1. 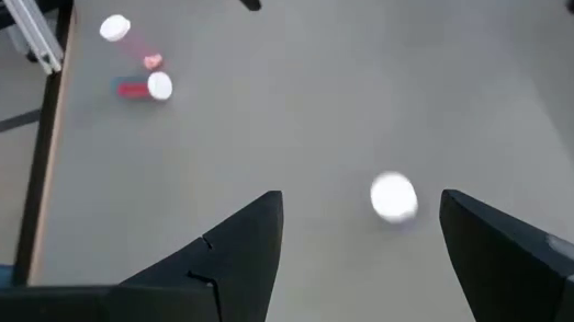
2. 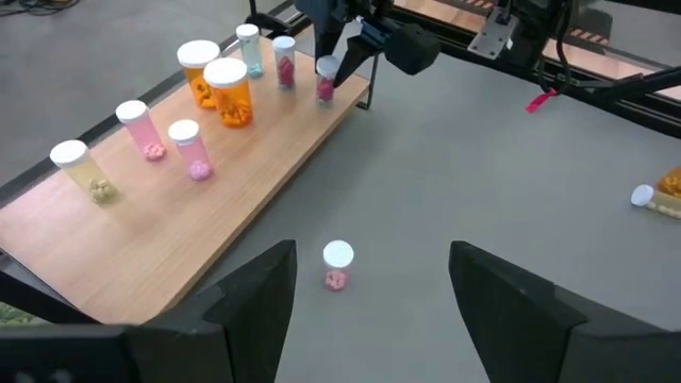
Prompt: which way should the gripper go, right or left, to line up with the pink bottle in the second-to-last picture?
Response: left

